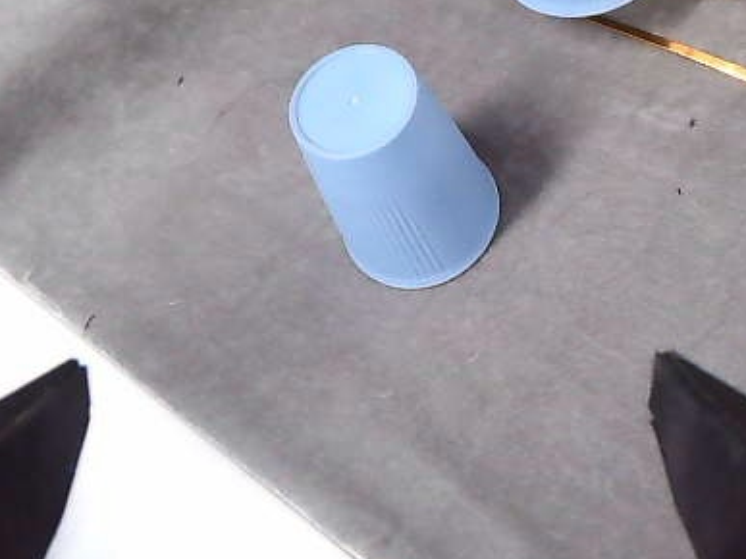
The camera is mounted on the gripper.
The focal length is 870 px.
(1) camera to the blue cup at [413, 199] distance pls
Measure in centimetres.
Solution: Roughly 37.0 centimetres from the viewpoint.
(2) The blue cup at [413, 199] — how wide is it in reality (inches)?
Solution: Just about 2.7 inches.
